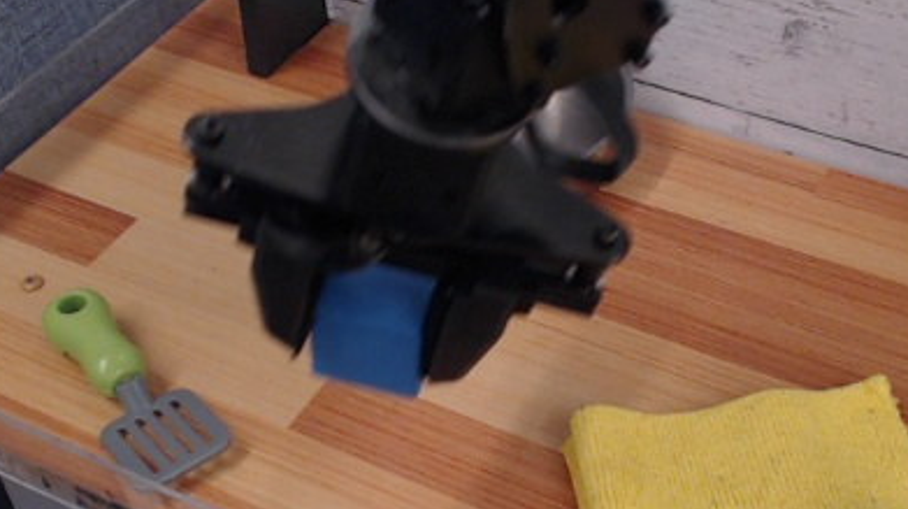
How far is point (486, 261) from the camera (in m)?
0.335
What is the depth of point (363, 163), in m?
0.296
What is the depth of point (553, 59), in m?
0.257
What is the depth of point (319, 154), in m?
0.317
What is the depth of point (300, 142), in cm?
31.8
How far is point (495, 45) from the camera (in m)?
0.257
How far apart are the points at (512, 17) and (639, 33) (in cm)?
4.0
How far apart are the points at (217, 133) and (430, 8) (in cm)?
8.0
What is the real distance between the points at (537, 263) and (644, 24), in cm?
8.6
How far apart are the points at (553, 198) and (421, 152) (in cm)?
4.6
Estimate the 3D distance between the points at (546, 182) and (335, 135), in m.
0.050
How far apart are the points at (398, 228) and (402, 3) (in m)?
0.063
